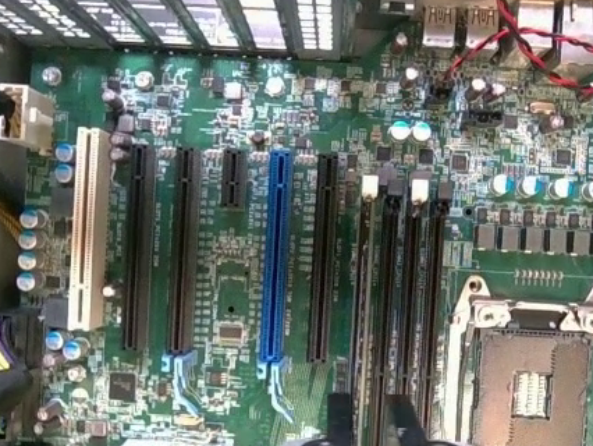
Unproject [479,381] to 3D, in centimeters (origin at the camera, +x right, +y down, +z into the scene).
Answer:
(8.1, 7.0, 23.4)

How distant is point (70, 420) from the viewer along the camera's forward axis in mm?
247

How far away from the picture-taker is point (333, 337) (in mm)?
241

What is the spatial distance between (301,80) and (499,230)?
109 mm

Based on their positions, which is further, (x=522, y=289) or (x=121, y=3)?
(x=522, y=289)

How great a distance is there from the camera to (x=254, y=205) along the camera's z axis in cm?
24.7

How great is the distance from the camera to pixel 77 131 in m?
0.252

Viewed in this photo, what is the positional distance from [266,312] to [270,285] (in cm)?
1.2

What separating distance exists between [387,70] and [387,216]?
0.065 m

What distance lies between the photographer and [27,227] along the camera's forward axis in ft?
0.798

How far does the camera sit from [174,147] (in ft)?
0.821

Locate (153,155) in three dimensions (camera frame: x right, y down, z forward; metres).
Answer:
(-0.062, -0.029, 0.246)

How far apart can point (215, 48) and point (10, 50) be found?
90mm

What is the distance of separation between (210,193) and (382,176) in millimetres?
76

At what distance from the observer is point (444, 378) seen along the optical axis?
0.236 m

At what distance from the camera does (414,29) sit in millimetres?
243

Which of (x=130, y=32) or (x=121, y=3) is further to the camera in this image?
(x=130, y=32)

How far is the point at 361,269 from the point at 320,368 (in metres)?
0.048

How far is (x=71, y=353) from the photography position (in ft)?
0.787

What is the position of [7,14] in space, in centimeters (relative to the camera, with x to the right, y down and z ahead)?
(-11.1, -8.0, 22.1)

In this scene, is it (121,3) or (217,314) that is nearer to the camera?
(121,3)
